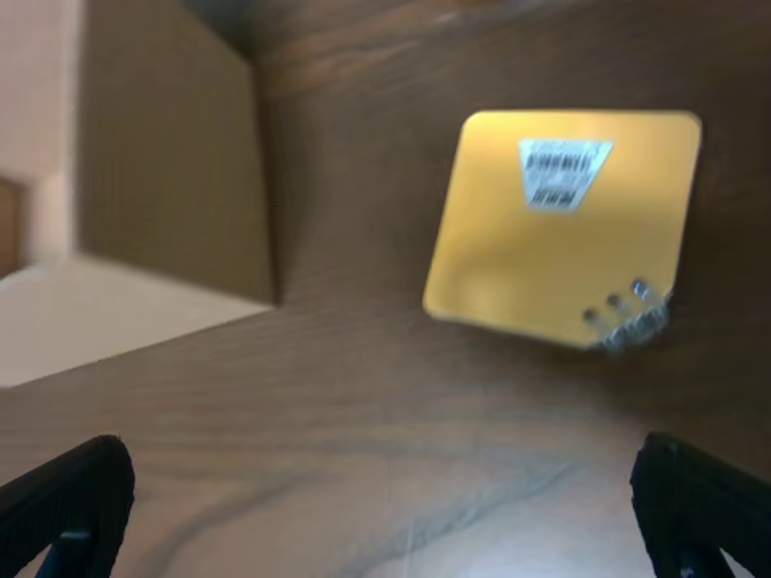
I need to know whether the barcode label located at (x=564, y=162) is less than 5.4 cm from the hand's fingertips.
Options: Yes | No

No

